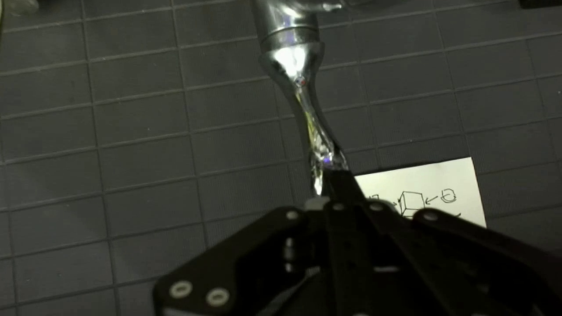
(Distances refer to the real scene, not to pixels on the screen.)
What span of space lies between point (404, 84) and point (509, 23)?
0.485ft

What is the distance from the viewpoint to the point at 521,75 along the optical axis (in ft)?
1.212

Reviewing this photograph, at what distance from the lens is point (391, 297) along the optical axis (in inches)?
3.21

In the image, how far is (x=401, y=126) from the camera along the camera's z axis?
35.7 cm

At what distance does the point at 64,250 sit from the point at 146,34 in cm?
24.2

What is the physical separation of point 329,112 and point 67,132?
0.917ft

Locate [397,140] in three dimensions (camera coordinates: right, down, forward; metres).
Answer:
(0.128, -0.020, 0.355)

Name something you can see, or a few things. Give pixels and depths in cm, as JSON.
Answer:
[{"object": "lever", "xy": [314, 118], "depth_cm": 20.9}]

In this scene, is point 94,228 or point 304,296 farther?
point 94,228

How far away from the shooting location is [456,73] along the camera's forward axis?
0.366m

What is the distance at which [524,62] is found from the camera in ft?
1.219

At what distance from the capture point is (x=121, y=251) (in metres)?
0.330

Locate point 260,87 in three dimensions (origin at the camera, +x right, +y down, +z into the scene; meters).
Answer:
(-0.023, -0.077, 0.352)

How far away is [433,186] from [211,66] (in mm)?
274

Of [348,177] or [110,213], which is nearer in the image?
[348,177]

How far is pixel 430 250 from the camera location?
0.310 ft

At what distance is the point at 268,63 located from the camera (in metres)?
0.229

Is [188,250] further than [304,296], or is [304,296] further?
[188,250]
